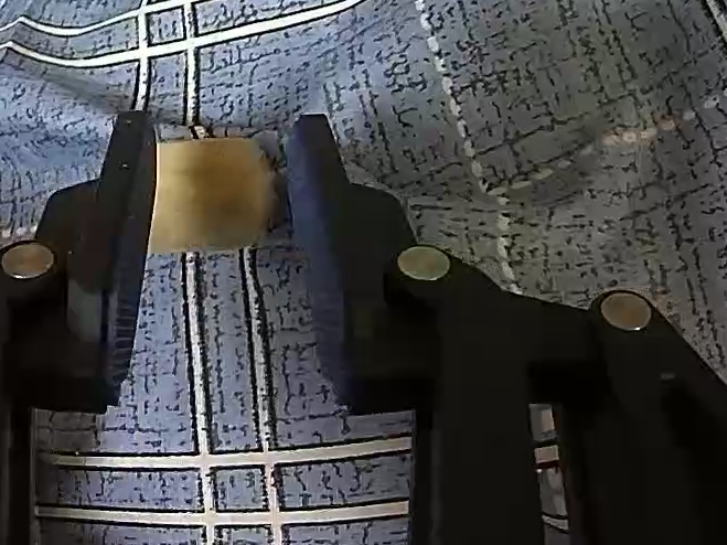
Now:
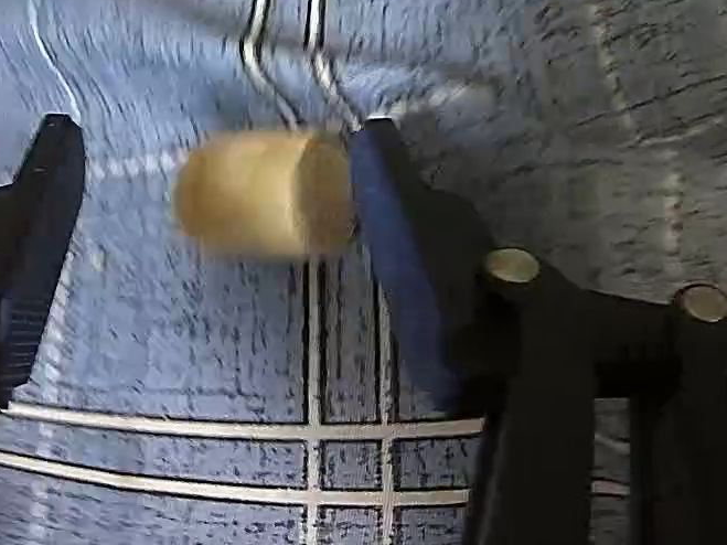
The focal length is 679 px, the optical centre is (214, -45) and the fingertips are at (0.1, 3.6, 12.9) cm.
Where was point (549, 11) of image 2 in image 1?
[399, 66]
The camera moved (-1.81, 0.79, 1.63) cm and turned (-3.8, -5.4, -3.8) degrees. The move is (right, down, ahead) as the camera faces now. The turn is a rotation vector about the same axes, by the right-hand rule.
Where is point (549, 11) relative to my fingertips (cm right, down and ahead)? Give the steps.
Match in image 1: (399, 66)
Lens distortion: too large to triangulate
Estimated depth ≈ 14.2 cm
Right of the camera ≈ 7.7 cm
Down from the camera ≈ 1.3 cm
Offset = (right, down, depth) - fingertips = (7.7, 1.3, 14.2) - (0.1, 3.6, 12.9) = (7.6, -2.3, 1.3) cm
Would the fingertips close on that exact spot? no
